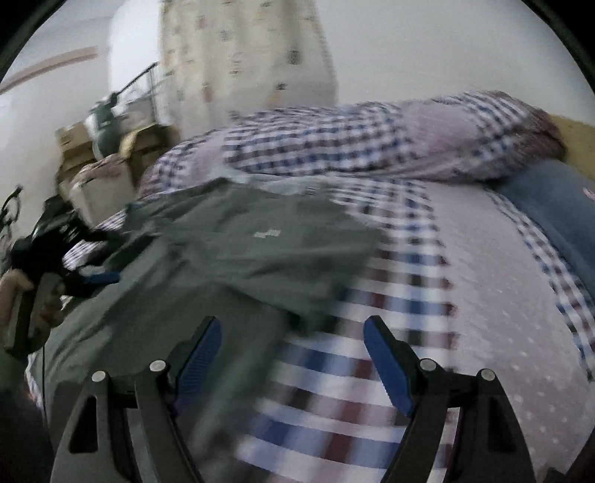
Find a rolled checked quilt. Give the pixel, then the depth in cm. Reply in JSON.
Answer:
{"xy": [372, 145], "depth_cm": 61.9}

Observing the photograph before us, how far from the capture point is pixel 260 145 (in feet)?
2.42

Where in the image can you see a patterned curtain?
[245, 56]

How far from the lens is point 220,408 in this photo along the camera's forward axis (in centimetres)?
15.8

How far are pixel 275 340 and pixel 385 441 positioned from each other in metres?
0.16

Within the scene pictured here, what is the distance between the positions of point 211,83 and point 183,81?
0.26 metres

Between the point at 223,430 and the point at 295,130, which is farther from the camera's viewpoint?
the point at 295,130

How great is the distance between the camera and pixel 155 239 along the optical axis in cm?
40.2

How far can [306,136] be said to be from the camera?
2.237 feet

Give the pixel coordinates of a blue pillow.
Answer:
(554,212)

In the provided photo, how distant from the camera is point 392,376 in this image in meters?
0.07

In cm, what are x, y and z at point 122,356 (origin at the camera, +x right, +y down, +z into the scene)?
(-21.4, 12.5, 20.4)

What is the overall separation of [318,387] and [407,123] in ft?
2.42

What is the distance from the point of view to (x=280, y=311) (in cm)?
27.3

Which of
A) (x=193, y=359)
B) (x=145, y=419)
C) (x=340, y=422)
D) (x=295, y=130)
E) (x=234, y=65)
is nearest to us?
(x=145, y=419)

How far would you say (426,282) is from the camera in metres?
0.29

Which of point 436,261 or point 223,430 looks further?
point 436,261

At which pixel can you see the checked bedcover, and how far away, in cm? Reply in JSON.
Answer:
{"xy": [428, 282], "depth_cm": 28.5}

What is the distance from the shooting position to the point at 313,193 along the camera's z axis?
0.51 meters

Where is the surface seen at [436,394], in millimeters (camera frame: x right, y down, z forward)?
(45, 44, 52)

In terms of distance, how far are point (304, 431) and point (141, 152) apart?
169.4 cm

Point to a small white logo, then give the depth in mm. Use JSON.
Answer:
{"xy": [266, 234], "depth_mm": 356}
